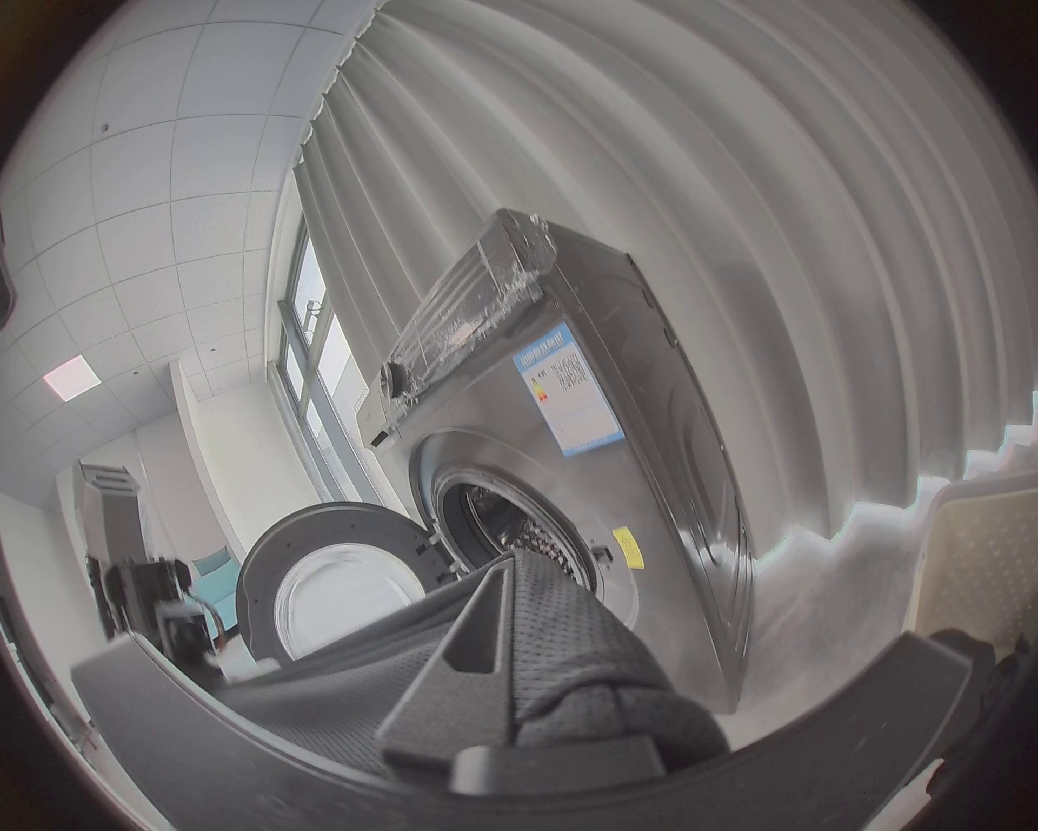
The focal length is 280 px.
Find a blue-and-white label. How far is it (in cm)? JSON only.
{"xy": [553, 368], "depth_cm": 24.6}
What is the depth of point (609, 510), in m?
0.266
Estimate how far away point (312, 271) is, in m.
1.872
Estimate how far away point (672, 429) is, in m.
0.292
